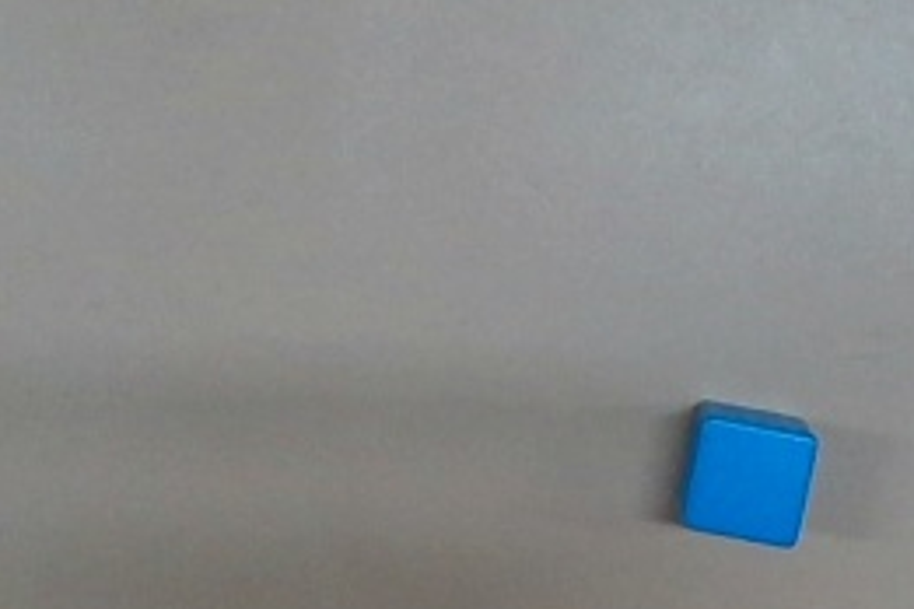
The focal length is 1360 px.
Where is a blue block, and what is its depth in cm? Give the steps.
Location: (747, 488)
Opposite edges: (735, 538), (760, 411)
Size in pixels = sqrt((760 - 735)**2 + (538 - 411)**2) = 129 px
True size ~ 5.5 cm
Depth = focal length * true size / size in pixels = 1360 * 5.5 / 129 = 58.0 cm
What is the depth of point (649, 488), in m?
0.627
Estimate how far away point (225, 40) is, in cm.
60.9
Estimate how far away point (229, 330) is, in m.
0.628
